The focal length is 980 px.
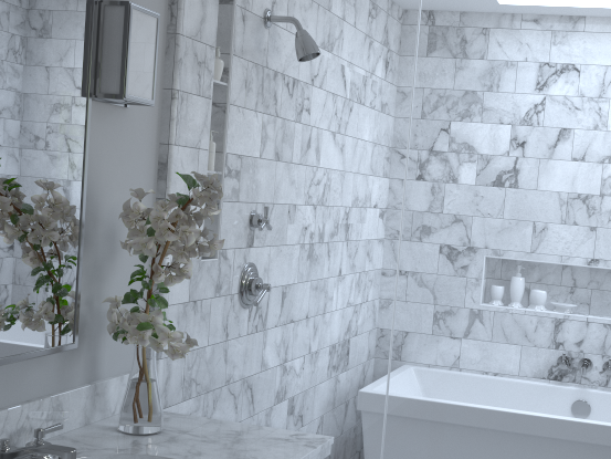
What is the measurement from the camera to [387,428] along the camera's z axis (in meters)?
5.94

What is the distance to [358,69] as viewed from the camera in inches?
289

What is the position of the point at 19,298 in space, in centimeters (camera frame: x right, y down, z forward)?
(-67, 16, 238)

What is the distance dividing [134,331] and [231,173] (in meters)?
3.71

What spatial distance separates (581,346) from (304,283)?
1.90 meters

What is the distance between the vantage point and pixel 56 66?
2451mm

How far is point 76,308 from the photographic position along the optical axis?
8.53ft

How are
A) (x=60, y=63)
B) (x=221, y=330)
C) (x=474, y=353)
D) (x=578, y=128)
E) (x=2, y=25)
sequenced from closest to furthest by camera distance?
(x=2, y=25) → (x=60, y=63) → (x=221, y=330) → (x=474, y=353) → (x=578, y=128)

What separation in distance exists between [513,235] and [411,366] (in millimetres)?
1181

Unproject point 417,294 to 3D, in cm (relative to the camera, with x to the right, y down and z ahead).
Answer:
(79, 46, 693)

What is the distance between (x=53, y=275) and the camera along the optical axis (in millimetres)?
2502

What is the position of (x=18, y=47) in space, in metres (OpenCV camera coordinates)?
(-0.64, -0.41, 2.31)

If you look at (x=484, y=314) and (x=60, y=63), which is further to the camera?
(x=484, y=314)

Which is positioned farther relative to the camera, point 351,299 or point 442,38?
point 442,38

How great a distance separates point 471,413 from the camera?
569cm

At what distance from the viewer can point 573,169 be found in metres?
6.95

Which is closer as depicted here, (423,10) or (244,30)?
(244,30)

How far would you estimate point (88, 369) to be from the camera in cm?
273

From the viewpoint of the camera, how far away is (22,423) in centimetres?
244

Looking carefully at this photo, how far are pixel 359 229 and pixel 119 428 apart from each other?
4399 mm

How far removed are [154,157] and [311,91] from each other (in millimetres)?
4019

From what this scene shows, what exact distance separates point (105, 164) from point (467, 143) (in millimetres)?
4930

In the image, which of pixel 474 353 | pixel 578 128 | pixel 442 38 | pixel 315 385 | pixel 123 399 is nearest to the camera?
pixel 123 399
